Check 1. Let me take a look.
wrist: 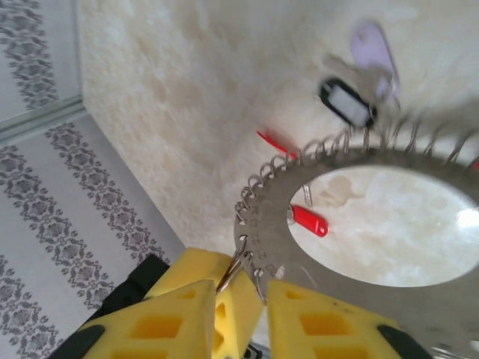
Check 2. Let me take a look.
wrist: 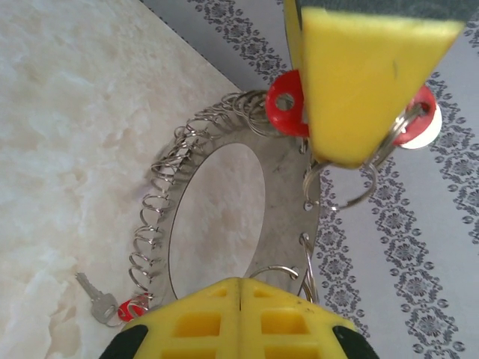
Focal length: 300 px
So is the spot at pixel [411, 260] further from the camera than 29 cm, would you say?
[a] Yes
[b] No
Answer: [a]
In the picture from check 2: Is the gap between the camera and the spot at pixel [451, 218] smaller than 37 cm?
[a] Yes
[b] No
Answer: [b]
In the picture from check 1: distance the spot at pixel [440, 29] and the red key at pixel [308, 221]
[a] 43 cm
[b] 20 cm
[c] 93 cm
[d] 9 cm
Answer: [b]
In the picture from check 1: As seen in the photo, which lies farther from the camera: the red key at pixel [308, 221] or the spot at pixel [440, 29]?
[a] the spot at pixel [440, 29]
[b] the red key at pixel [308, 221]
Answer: [b]
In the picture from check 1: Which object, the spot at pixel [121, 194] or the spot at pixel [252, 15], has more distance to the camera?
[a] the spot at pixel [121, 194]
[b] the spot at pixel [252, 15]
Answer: [a]
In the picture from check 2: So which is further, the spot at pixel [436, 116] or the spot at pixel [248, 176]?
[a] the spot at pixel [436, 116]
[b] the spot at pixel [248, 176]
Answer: [b]
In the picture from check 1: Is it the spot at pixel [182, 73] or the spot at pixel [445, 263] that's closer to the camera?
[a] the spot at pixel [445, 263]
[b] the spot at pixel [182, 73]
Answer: [a]
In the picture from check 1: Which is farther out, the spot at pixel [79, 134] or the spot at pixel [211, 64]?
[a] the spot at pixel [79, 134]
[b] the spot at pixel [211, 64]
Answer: [a]
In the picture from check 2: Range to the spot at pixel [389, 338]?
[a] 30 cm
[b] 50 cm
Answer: [b]
